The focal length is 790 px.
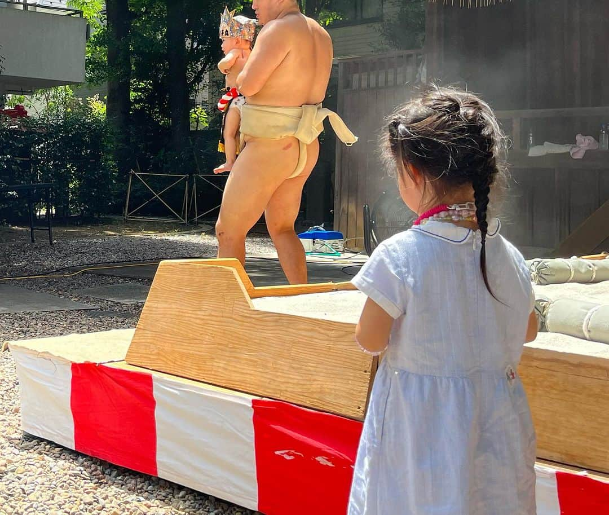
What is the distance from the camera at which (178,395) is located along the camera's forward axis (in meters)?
2.55

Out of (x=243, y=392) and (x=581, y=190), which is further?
(x=581, y=190)

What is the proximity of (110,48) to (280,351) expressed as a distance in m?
15.9

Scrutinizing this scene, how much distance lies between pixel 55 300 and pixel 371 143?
5396mm

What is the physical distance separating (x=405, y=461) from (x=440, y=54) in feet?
27.7

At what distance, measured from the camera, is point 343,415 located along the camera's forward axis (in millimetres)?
2129

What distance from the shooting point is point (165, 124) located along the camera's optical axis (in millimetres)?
18141

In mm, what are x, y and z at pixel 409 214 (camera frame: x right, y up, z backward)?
(1103, 449, -8234)

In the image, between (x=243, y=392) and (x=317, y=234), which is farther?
(x=317, y=234)

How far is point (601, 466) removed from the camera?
1822 millimetres

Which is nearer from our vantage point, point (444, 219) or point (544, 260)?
point (444, 219)

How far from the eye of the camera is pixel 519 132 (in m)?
8.39

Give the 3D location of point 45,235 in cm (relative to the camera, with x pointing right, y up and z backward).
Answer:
(-384, 33, -1162)

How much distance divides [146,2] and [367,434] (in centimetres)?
1682

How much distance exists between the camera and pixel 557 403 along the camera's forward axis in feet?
6.20

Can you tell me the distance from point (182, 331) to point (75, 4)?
2204 centimetres

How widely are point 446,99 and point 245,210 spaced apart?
191 centimetres

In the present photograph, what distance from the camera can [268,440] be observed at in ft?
7.64

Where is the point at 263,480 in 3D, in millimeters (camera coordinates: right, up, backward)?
(-123, -674, -2369)

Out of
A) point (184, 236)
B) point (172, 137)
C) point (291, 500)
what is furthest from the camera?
point (172, 137)

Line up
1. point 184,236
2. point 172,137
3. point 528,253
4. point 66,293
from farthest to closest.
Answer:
point 172,137
point 184,236
point 528,253
point 66,293

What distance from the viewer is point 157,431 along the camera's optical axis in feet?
8.71

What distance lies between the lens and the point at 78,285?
23.4 ft
